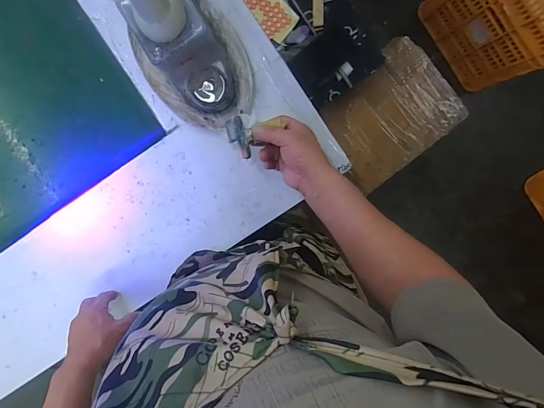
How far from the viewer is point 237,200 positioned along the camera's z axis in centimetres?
61.0

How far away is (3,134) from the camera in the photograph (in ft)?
2.07

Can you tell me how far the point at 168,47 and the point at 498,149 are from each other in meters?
1.41

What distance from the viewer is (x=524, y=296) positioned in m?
1.64

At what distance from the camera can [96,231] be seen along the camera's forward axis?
61.5 centimetres

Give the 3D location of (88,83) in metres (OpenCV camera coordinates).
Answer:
(-0.377, -0.249, 0.623)

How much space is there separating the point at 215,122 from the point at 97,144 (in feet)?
0.97

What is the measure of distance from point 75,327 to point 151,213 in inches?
8.82

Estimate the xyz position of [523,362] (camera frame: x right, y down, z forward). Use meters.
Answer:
(0.187, 0.117, 0.261)

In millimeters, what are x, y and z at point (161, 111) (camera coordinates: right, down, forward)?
(-208, -176, 582)

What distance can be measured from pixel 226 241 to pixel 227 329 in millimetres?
361

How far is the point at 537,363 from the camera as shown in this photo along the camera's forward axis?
0.26 meters

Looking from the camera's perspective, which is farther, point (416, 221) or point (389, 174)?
point (416, 221)

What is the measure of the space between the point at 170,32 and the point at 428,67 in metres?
0.61

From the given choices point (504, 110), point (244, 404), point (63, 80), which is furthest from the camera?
point (504, 110)

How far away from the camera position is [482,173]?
1363 millimetres

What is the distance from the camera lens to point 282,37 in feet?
2.17

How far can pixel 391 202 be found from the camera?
4.744ft

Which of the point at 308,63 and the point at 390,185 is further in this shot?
the point at 390,185

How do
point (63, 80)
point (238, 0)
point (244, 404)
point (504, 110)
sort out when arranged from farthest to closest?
1. point (504, 110)
2. point (63, 80)
3. point (238, 0)
4. point (244, 404)

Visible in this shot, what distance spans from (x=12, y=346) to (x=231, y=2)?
82.0 cm

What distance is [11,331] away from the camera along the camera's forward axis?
0.66 m

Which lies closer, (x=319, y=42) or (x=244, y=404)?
(x=244, y=404)
